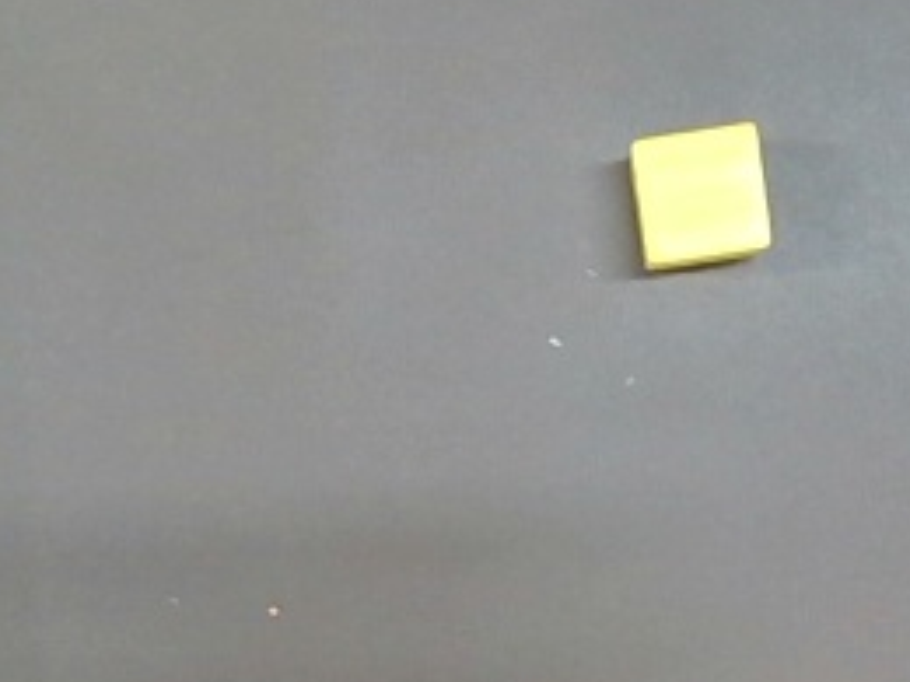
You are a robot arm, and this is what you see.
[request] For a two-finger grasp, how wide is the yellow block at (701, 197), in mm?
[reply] 49 mm
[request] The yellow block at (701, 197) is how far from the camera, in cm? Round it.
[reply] 54 cm
